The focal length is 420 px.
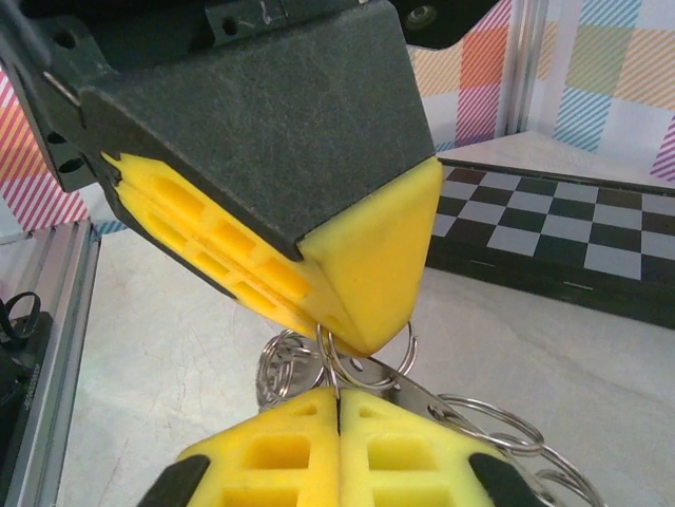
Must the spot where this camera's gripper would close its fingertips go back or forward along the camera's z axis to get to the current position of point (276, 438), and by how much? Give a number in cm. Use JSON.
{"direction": "back", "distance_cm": 2.2}

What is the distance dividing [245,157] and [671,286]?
1.232 feet

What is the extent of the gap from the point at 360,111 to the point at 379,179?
0.012 meters

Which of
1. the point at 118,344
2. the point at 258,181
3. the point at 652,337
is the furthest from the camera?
the point at 118,344

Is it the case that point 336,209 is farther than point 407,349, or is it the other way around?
point 407,349

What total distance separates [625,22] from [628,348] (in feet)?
1.550

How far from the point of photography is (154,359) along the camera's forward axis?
354mm

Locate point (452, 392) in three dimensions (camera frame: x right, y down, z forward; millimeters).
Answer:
(88, 100, 302)

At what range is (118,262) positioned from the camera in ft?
1.597

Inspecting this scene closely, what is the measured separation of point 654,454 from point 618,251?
0.169 metres

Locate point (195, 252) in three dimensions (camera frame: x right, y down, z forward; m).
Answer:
(-0.030, 0.000, 0.092)

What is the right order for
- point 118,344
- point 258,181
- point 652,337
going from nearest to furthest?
point 258,181
point 652,337
point 118,344

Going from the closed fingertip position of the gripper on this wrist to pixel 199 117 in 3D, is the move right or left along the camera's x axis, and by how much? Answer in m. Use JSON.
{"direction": "left", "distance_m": 0.020}

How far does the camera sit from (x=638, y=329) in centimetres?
33.5

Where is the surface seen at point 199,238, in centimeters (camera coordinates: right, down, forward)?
(-2.6, -0.3, 8.0)

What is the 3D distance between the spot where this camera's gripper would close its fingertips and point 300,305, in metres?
0.028

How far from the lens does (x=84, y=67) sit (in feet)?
0.192

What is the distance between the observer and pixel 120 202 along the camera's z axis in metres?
0.086

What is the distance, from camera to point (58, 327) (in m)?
0.400

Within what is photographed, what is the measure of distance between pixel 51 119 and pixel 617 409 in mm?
344

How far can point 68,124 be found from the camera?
67 millimetres

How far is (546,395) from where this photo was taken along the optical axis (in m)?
0.293

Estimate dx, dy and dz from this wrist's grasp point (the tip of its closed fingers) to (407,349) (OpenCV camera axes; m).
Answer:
(0.060, 0.042, 0.247)

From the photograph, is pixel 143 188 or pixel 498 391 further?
pixel 498 391

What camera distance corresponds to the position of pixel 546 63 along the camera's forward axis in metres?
0.675

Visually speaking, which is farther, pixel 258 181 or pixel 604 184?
pixel 604 184
